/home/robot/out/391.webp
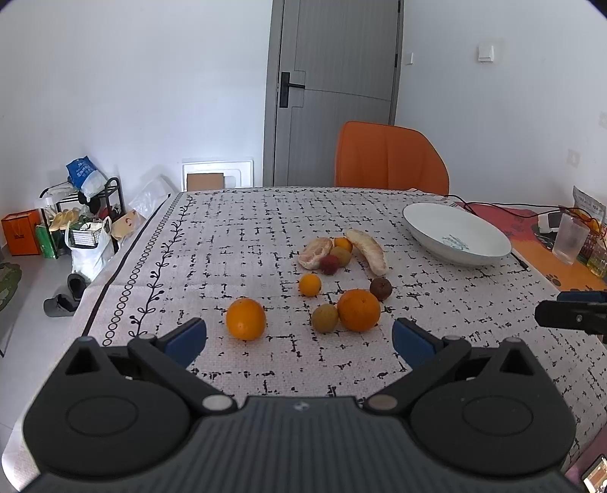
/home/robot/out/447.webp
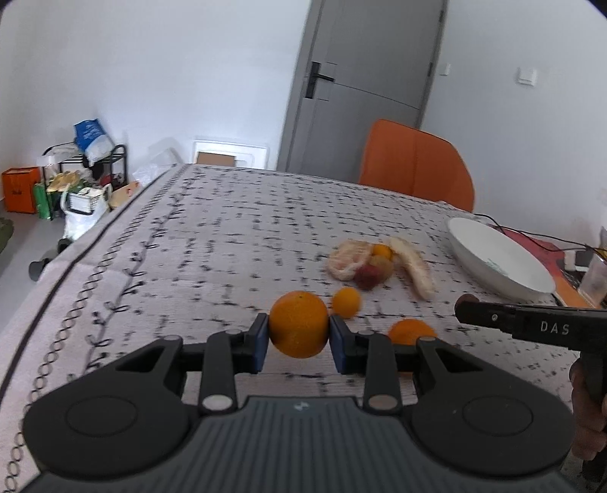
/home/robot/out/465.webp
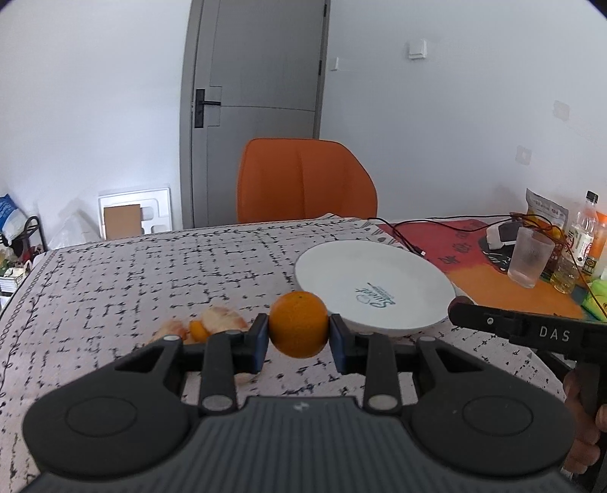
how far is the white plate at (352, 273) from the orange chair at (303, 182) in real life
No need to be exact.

roughly 2 feet

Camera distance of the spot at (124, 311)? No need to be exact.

roughly 1 foot

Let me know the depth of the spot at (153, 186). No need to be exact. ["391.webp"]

roughly 5 feet

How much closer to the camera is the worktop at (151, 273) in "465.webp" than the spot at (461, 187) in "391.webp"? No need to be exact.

3 feet

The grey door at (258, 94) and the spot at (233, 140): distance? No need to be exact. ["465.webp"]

roughly 1 foot

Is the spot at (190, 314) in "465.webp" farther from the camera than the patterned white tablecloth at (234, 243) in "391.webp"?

no

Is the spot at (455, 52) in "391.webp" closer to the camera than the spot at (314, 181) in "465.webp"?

no

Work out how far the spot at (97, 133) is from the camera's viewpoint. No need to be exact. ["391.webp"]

roughly 5 feet

